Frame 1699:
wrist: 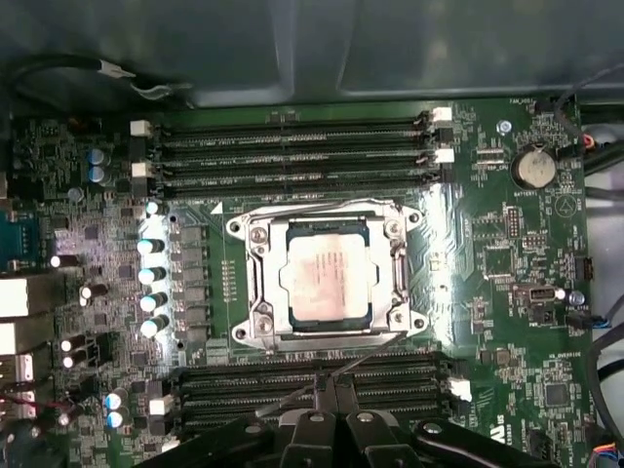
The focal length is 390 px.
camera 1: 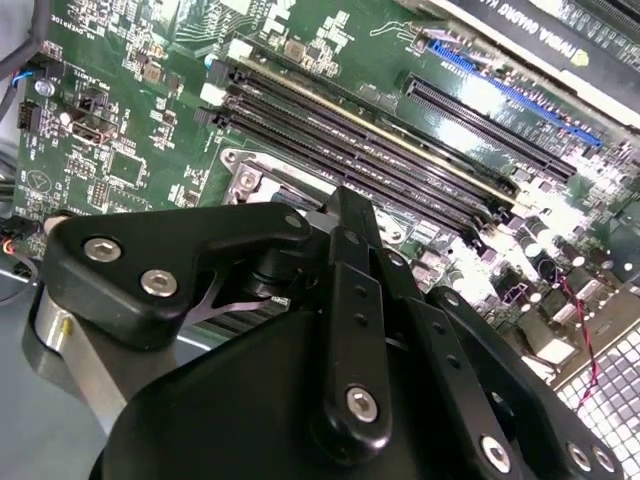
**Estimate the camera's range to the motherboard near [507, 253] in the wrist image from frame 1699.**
The image puts the motherboard near [507, 253] in the wrist image from frame 1699 at a depth of 21.0 cm.

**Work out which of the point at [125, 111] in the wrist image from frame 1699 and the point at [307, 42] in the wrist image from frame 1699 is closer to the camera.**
Out of the point at [125, 111] in the wrist image from frame 1699 and the point at [307, 42] in the wrist image from frame 1699, closest to the camera is the point at [307, 42] in the wrist image from frame 1699.

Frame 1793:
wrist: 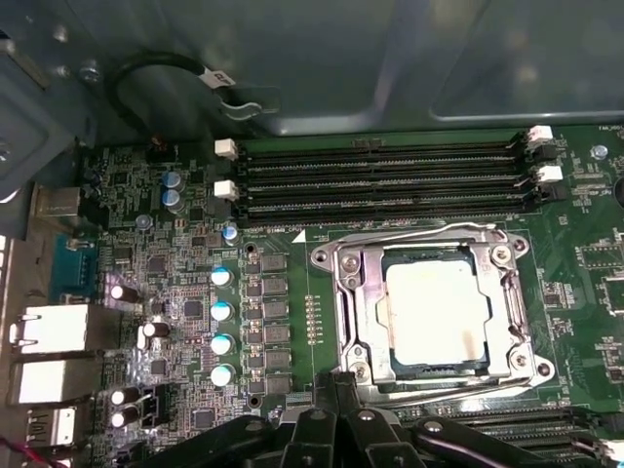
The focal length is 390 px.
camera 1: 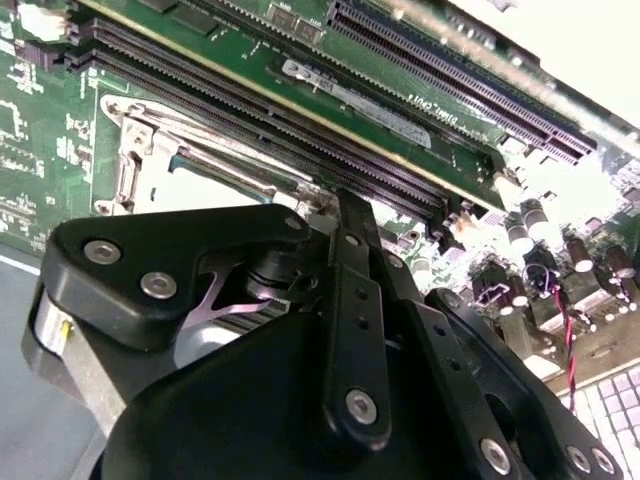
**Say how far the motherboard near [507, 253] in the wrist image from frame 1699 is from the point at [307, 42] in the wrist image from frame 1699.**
The motherboard near [507, 253] in the wrist image from frame 1699 and the point at [307, 42] in the wrist image from frame 1699 are 15.0 cm apart.

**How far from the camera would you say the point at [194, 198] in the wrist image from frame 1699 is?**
Relative to the camera, the point at [194, 198] in the wrist image from frame 1699 sits at a depth of 20.3 cm.

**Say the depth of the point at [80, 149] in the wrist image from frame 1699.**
Seen from the camera, the point at [80, 149] in the wrist image from frame 1699 lies at a depth of 20.2 cm.

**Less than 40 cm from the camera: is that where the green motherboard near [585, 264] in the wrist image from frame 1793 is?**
Yes.

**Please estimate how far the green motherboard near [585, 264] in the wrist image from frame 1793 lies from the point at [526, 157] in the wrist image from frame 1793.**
Between the green motherboard near [585, 264] in the wrist image from frame 1793 and the point at [526, 157] in the wrist image from frame 1793, the distance is 5.8 cm.

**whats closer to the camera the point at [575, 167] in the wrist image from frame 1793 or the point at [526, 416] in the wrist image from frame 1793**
Measured from the camera, the closer of the point at [575, 167] in the wrist image from frame 1793 and the point at [526, 416] in the wrist image from frame 1793 is the point at [526, 416] in the wrist image from frame 1793.

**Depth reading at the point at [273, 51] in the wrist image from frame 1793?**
From where the picture was taken, the point at [273, 51] in the wrist image from frame 1793 is about 14.5 cm away.

